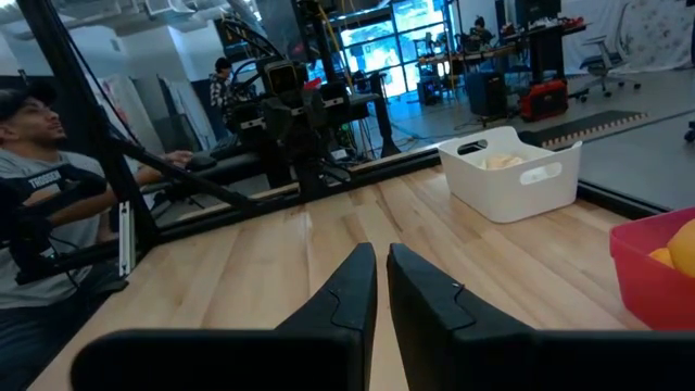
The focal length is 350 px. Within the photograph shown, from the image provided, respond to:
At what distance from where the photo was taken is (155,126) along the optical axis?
403.4 centimetres

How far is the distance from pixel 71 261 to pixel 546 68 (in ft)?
14.620

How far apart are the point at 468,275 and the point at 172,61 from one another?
15.287ft

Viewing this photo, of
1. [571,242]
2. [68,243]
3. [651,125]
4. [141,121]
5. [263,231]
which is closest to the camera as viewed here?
[571,242]

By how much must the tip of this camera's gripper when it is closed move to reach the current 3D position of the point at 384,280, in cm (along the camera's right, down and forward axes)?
(3.0, 8.0, 30.9)

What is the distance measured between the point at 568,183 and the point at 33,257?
0.979 meters

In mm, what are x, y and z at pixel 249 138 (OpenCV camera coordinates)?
(-166, -97, 576)

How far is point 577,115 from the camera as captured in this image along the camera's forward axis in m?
3.517

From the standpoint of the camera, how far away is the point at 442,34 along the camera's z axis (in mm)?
4331

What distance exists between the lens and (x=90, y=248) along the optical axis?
2.469ft

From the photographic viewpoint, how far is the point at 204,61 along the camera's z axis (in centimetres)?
423.7

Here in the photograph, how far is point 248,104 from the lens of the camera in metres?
0.563

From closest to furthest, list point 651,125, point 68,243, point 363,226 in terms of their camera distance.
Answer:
point 363,226, point 68,243, point 651,125

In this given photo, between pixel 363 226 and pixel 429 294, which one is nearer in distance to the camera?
pixel 429 294

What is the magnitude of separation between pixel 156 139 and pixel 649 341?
4.605m

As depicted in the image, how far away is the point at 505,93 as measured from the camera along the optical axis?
3940mm

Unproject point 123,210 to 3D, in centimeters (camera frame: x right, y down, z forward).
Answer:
(-44.8, 2.5, 68.9)

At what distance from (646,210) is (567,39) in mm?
4814

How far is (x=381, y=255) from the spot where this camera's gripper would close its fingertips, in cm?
37.2

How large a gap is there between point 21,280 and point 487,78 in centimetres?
409.6

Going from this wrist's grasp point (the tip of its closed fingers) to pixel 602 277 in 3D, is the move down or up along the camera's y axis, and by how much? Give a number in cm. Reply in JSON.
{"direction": "down", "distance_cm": 5.8}

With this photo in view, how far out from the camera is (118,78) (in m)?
3.898

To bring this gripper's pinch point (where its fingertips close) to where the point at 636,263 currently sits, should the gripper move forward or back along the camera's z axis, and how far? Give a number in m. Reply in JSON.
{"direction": "forward", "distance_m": 0.147}

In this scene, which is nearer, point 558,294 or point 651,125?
point 558,294

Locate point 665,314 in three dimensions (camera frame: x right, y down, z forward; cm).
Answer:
(22.2, 8.2, 24.6)

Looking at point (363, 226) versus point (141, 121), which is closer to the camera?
point (363, 226)

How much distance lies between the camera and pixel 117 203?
0.730 meters
